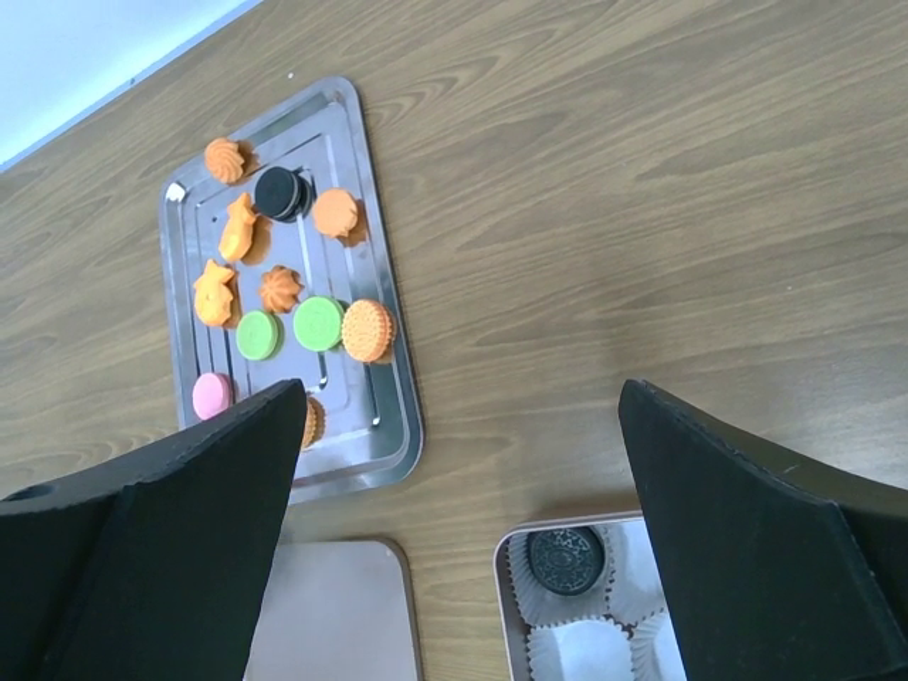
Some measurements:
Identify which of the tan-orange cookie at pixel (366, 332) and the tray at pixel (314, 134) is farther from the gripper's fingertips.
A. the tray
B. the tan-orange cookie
A.
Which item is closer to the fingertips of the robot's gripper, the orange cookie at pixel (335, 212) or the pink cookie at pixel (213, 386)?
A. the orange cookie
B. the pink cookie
A.
